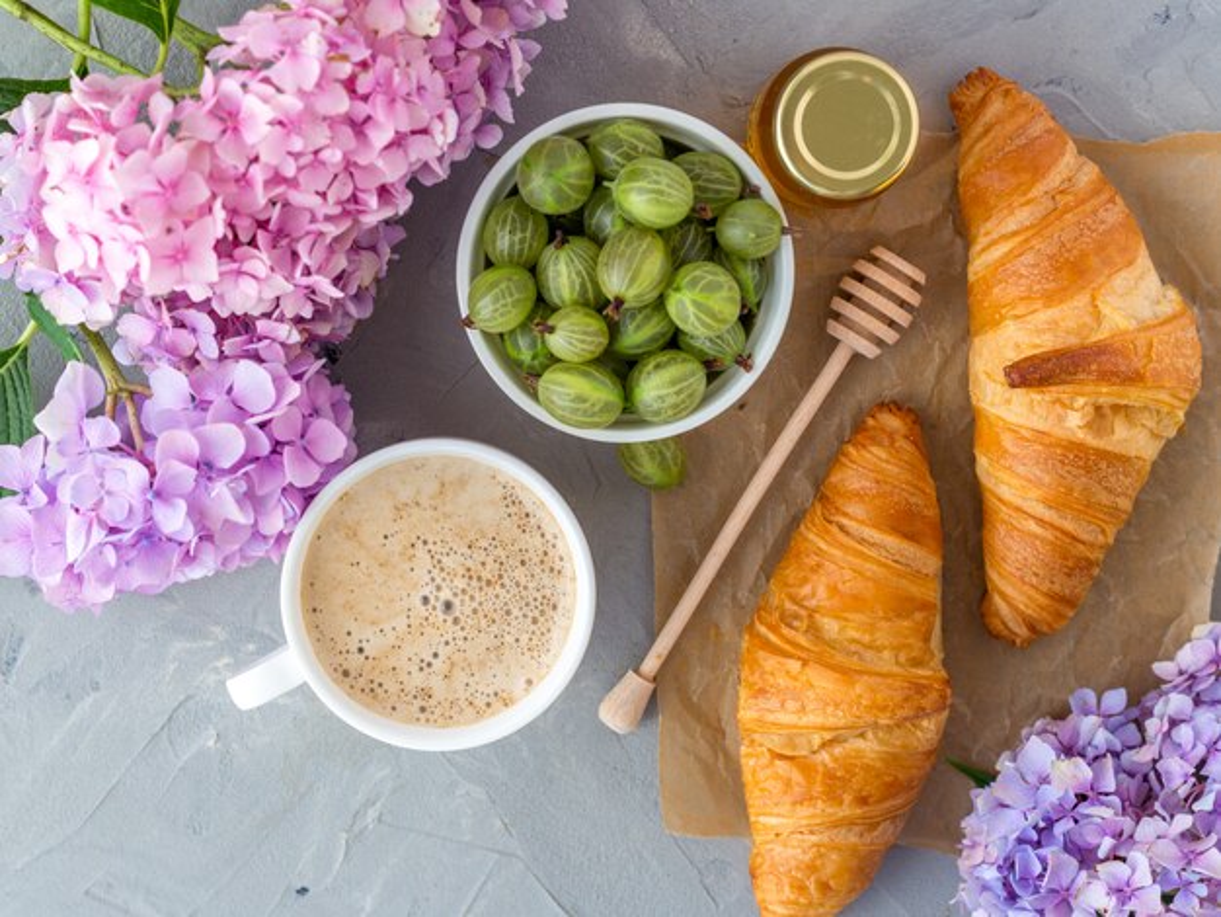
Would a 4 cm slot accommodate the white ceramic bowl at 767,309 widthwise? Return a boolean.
False
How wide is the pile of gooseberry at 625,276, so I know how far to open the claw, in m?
0.080 m
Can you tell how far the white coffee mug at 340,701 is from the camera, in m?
0.517 m
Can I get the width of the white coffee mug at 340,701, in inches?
3.3 in
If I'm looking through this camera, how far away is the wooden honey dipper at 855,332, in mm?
556 mm
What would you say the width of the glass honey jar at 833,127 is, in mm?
50 mm
